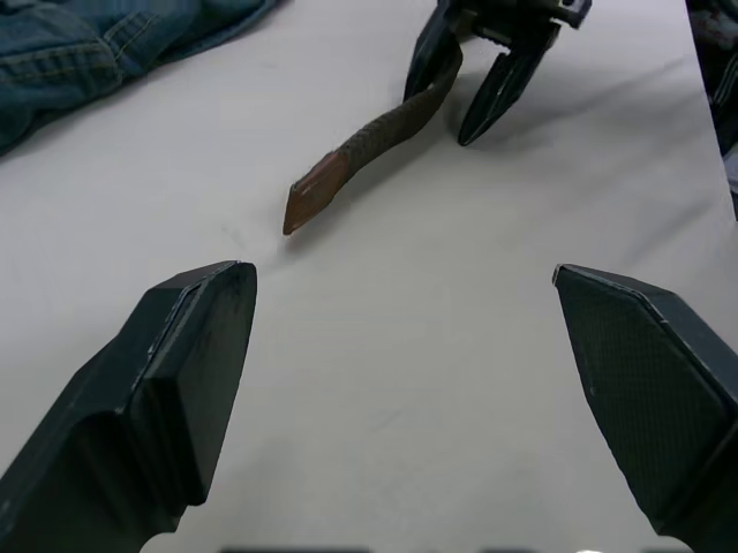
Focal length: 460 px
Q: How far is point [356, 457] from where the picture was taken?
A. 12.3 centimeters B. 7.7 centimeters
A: A
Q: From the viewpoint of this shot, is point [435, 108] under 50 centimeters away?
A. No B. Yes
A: B
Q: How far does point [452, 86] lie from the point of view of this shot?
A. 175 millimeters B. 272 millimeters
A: B
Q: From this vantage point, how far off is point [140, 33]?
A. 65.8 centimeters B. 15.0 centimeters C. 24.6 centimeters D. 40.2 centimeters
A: C
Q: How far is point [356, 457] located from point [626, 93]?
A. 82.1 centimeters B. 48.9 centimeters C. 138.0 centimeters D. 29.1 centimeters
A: D
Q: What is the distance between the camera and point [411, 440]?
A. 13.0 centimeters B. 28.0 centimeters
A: A
